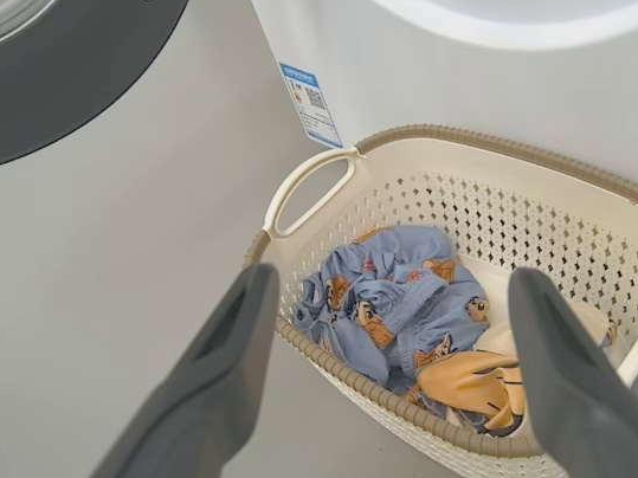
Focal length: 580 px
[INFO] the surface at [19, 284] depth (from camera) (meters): 0.718
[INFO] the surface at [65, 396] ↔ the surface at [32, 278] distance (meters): 0.196
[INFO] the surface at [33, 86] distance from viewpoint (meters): 0.465
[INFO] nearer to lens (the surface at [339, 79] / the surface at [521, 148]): surface at [521, 148]
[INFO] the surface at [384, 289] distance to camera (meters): 0.460
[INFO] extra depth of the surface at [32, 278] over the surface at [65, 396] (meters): 0.136
